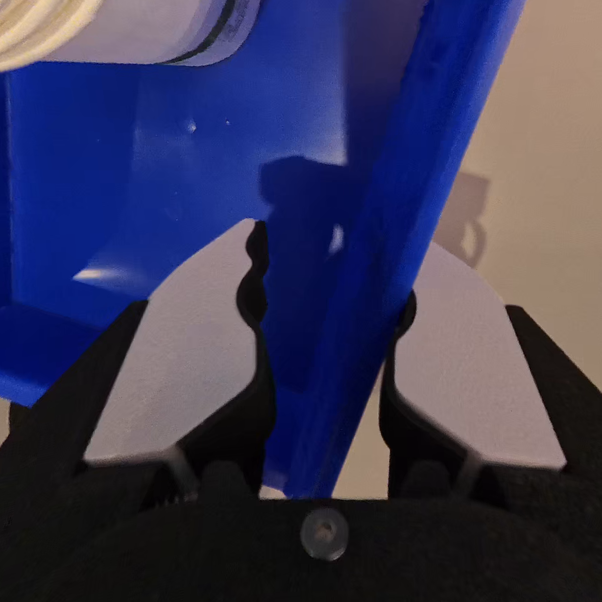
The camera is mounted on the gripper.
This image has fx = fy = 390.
how far is it the point at (x=345, y=112) to the point at (x=550, y=218)
I need it in m. Digits only. 0.106
I'm trying to figure out if the point at (x=286, y=20) or the point at (x=277, y=333) is closer to the camera. Which? point at (x=286, y=20)
Measure the point at (x=441, y=64) to the point at (x=584, y=11), straight line. I need it in m. Digits only. 0.101
the depth at the point at (x=441, y=64)? I need it in m. Digits only. 0.092
